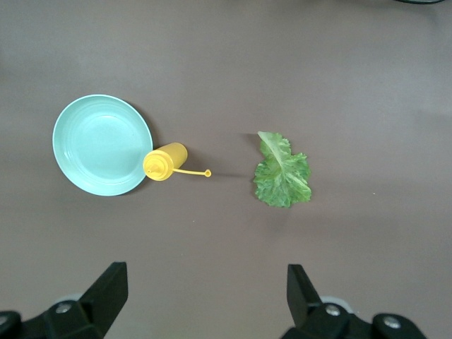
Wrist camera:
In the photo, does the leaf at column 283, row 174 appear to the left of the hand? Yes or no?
no

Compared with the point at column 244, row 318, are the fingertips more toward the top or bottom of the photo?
The fingertips are nearer the top of the photo than the point at column 244, row 318.

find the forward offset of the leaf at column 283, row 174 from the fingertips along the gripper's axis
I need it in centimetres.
I'd say 37.6 centimetres.

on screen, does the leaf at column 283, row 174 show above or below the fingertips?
In the shot, the leaf at column 283, row 174 is above the fingertips.

